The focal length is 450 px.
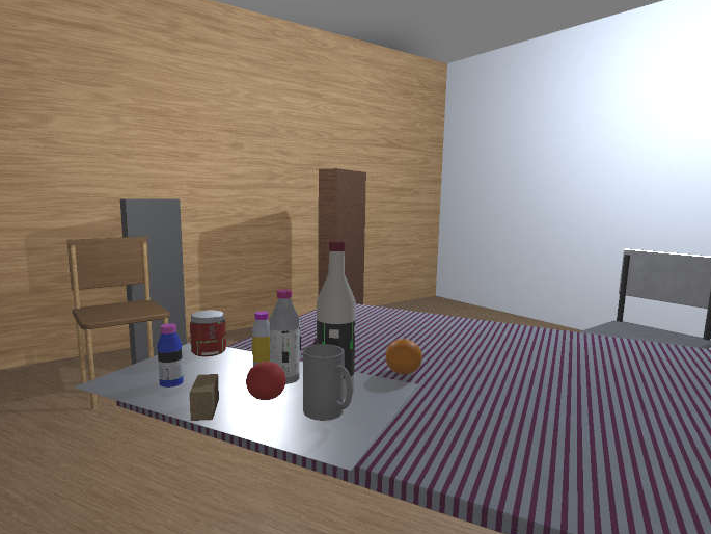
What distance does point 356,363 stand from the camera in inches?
41.94

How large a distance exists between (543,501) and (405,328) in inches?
30.77

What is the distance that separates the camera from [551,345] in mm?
1235

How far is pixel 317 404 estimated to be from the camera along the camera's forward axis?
0.780m

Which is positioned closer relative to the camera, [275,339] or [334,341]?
[334,341]

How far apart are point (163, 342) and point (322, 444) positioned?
40.0 cm

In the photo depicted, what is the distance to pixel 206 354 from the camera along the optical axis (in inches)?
42.19

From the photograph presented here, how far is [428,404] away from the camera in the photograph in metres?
0.859

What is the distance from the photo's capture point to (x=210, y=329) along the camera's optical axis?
1066mm

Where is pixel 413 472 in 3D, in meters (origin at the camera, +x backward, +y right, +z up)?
(-0.644, 0.082, -0.293)

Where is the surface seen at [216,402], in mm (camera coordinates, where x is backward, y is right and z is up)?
(-816, -256, -250)

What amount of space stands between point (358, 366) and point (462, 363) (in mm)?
250

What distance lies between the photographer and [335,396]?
2.577 feet

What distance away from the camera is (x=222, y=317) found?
3.597ft

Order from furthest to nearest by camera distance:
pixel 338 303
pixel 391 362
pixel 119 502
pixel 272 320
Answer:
pixel 119 502 > pixel 391 362 > pixel 272 320 > pixel 338 303

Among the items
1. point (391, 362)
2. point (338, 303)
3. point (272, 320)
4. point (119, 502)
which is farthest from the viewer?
point (119, 502)

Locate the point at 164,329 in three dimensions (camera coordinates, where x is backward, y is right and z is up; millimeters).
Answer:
(-890, -384, -127)

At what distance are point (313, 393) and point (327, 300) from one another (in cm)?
17.1

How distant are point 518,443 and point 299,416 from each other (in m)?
0.367

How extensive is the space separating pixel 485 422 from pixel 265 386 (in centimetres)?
39.7

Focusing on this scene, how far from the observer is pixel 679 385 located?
98.4cm

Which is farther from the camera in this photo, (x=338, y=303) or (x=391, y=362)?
(x=391, y=362)
